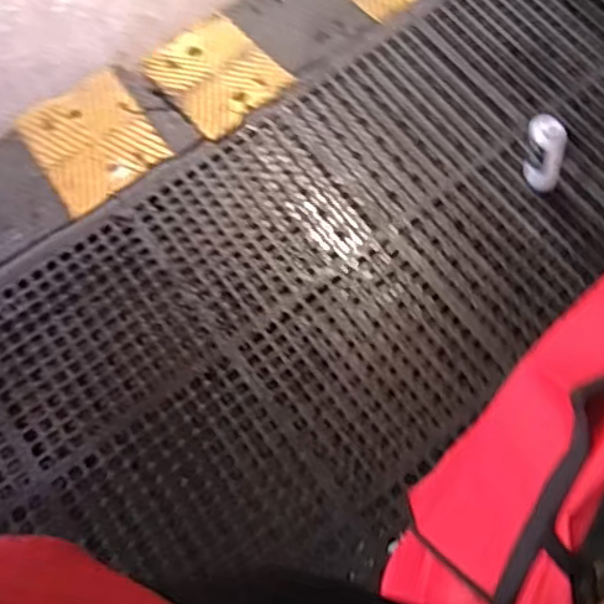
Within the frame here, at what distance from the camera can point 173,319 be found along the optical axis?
5.055 feet

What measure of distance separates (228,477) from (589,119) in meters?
1.031

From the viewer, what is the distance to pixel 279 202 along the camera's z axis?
1600 mm

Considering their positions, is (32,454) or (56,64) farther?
(56,64)

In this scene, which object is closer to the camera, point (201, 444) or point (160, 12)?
point (201, 444)

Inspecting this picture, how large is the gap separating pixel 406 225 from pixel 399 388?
1.112 feet

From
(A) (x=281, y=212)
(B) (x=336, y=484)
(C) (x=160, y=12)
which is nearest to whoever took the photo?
(B) (x=336, y=484)

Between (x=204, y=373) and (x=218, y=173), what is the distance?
1.421ft

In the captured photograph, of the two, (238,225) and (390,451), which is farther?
(238,225)

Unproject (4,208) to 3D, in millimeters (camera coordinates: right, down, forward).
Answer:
(-602, -205, 1692)

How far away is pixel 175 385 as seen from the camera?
150.5cm

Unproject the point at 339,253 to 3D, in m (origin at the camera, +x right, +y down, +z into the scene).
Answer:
(0.085, -0.104, 1.541)

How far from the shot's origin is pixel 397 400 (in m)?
1.412

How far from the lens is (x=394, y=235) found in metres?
1.527

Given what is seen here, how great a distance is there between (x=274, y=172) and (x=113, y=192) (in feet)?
1.110

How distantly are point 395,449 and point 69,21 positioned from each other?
1.288 metres

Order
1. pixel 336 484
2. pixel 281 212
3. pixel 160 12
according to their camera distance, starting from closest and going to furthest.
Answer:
pixel 336 484, pixel 281 212, pixel 160 12

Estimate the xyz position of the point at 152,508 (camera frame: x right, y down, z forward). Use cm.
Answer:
(-24.7, 35.5, 143.2)

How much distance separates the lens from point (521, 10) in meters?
1.643

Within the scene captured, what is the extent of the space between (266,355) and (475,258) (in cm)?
45.1

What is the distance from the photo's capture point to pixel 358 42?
5.513 ft

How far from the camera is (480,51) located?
1.626 m

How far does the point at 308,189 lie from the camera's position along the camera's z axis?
1604 millimetres
